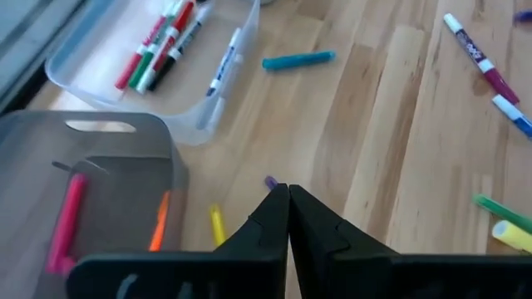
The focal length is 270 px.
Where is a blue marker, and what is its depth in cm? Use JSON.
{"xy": [291, 61], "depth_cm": 30.9}
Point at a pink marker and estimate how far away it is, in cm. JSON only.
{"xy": [492, 75], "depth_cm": 30.1}
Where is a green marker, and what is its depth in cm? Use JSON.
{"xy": [154, 46], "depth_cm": 30.8}
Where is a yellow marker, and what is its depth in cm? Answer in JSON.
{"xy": [507, 232], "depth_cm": 23.4}
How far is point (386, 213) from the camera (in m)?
0.256
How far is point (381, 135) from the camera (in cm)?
28.4
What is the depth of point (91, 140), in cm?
28.2
